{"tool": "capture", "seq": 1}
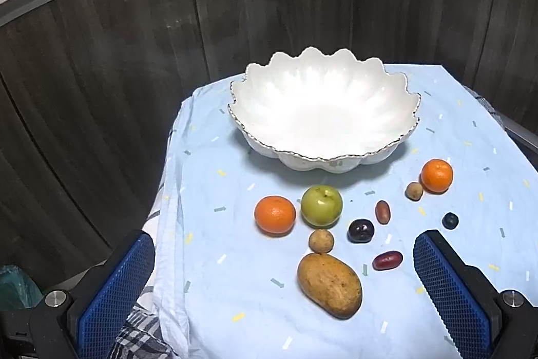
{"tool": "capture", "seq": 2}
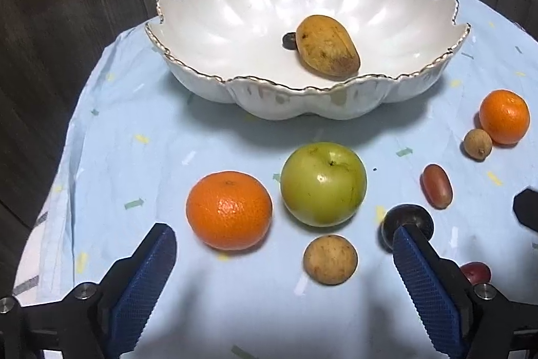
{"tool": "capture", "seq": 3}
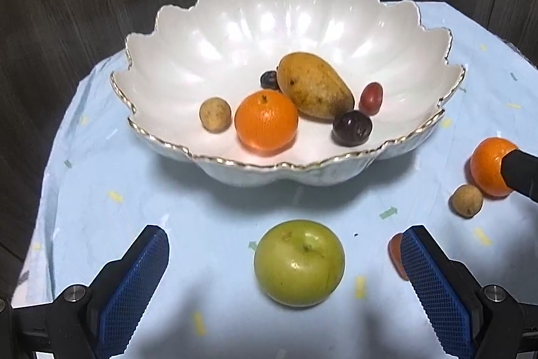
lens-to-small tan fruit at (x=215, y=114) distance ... 23.7 cm.
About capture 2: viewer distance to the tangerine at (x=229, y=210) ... 15.1 cm.
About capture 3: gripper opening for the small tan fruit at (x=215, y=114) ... 2.5 cm.
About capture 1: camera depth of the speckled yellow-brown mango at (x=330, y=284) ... 27.0 cm.
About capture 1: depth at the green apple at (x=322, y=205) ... 33.7 cm.
